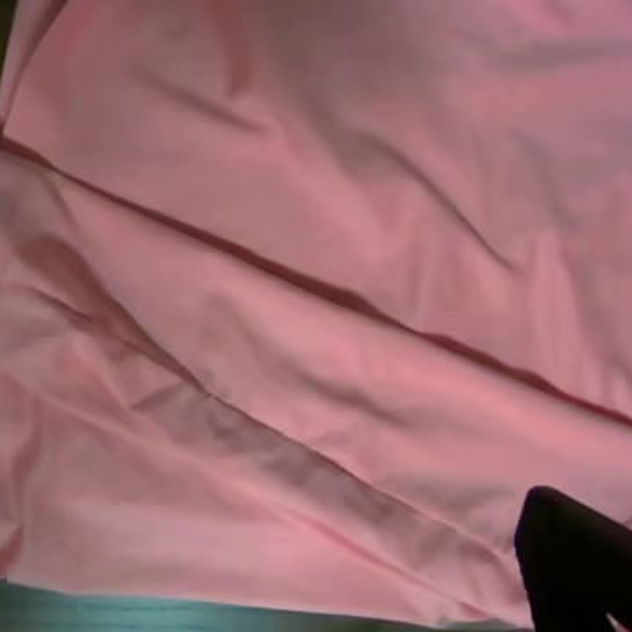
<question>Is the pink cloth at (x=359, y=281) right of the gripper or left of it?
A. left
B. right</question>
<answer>B. right</answer>
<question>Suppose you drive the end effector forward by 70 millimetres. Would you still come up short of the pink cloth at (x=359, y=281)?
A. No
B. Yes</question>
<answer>B. Yes</answer>
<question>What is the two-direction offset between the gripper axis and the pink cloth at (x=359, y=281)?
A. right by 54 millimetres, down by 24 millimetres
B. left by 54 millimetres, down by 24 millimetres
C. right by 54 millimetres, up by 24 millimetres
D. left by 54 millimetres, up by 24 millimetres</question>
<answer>A. right by 54 millimetres, down by 24 millimetres</answer>
